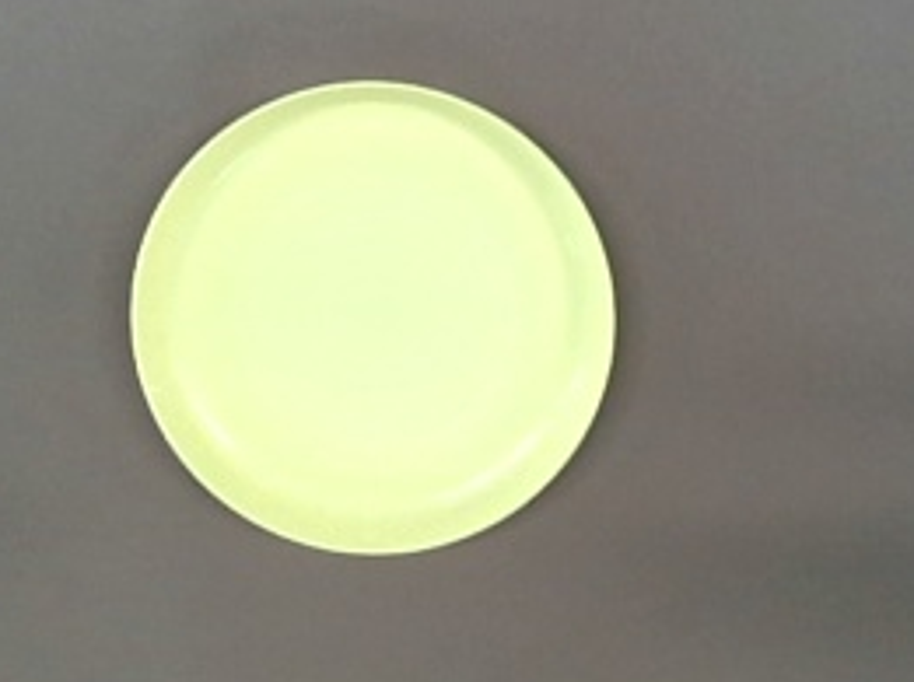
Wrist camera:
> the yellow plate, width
7.3 inches
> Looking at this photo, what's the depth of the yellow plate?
20.6 inches
